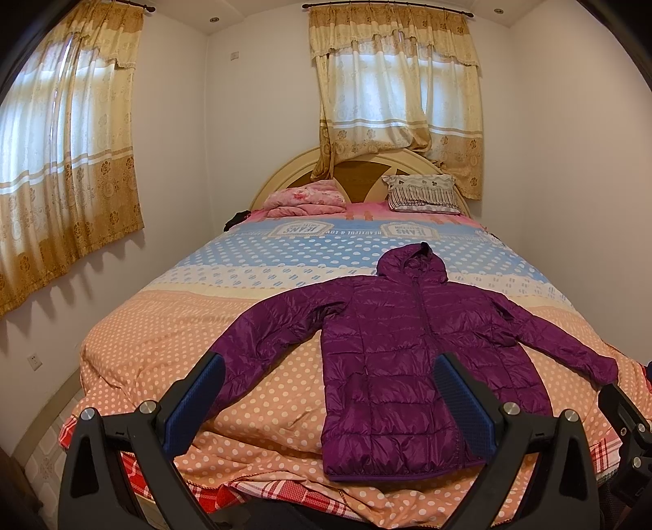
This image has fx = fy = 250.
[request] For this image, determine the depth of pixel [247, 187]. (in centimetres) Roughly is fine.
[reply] Approximately 207 cm.
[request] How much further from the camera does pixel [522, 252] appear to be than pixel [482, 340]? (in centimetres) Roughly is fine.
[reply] Approximately 135 cm.
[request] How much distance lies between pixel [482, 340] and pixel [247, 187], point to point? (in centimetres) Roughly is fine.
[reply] Approximately 216 cm.
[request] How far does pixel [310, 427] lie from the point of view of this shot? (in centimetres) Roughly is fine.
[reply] Approximately 32 cm.
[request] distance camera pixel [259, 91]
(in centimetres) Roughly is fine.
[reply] Approximately 165 cm.
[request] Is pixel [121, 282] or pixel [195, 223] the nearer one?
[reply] Pixel [121, 282].
